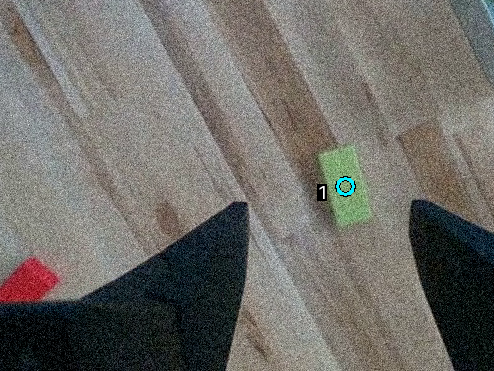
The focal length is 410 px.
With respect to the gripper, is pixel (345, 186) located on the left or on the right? With the gripper as reference, pixel (345, 186) sits to the right.
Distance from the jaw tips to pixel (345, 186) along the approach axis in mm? The remaining forward travel before the fingers are even with pixel (345, 186) is 196 mm.
